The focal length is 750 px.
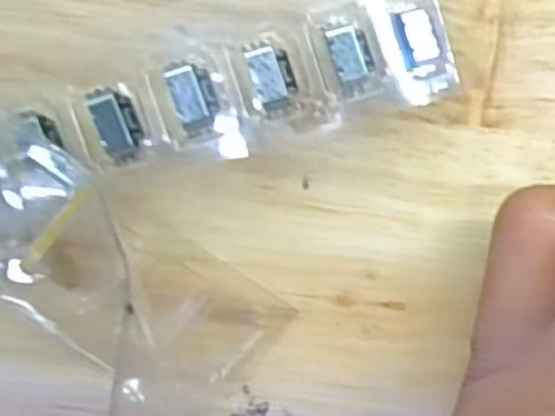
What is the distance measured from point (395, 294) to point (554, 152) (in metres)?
0.036

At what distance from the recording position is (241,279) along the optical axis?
0.128 meters

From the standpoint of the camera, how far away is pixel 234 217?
0.412 feet

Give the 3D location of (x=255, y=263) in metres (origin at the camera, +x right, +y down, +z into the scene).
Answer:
(-0.003, 0.009, 0.127)

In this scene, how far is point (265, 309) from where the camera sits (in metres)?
0.129

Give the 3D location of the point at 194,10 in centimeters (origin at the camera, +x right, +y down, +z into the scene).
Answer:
(-1.2, -3.2, 12.8)

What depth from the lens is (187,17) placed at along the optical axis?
12.7cm

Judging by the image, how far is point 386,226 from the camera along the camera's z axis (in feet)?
0.409

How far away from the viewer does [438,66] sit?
11.8cm

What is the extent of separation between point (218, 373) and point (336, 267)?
2.6 centimetres

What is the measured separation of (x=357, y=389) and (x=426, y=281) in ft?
0.071

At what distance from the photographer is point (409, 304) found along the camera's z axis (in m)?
0.126

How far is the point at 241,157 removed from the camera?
0.406ft

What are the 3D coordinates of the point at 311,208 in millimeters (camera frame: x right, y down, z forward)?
(7, 0, 126)

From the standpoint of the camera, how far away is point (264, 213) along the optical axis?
126 mm
